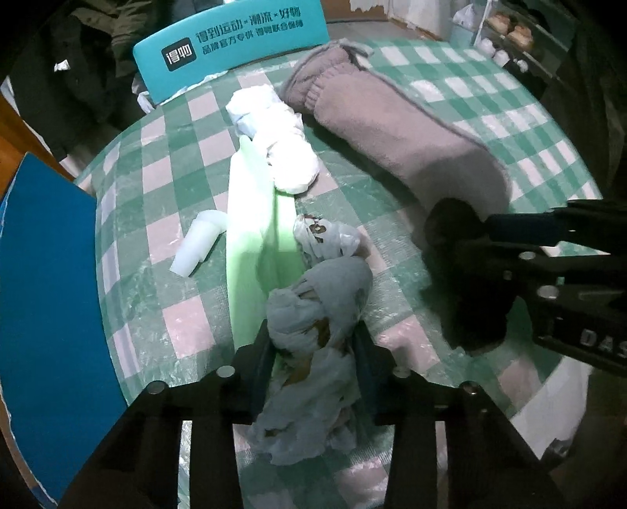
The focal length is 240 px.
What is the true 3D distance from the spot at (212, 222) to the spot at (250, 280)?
4.7 cm
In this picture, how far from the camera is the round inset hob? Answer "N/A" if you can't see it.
N/A
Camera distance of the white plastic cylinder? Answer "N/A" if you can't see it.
14.3 cm
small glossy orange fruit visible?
no
